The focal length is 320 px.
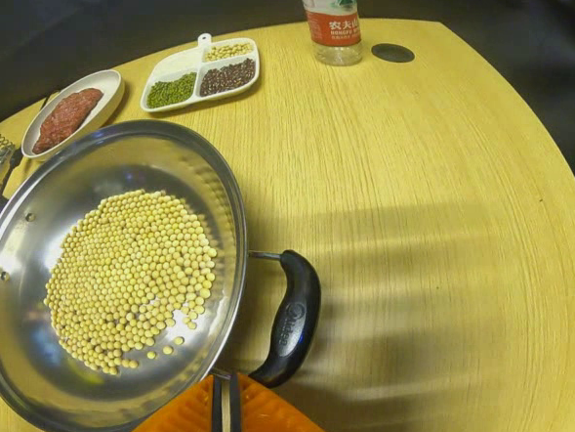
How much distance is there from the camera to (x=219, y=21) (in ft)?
1.353

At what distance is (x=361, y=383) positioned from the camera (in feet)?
0.552

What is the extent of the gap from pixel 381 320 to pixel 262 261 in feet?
0.320

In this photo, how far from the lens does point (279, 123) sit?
299 mm

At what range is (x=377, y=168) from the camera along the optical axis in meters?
0.251

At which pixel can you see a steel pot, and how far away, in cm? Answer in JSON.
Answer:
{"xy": [11, 280], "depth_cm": 20.5}

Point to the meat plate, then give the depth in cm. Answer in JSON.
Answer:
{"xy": [70, 112], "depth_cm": 36.8}

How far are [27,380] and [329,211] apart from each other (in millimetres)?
287

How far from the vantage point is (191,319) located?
0.198m

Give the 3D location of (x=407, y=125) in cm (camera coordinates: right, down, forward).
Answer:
(11.7, -9.7, 27.2)

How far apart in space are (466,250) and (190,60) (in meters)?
0.420

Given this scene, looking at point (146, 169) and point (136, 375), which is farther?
point (146, 169)

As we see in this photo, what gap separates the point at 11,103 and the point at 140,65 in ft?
1.189

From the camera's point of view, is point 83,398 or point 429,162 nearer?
point 83,398

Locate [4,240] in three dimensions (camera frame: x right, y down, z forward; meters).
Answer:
(-0.269, 0.019, 0.209)

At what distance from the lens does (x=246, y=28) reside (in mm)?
434

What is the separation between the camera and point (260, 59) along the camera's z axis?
1.229 ft

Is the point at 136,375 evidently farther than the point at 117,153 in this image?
No

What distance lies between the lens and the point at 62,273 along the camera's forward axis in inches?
8.97
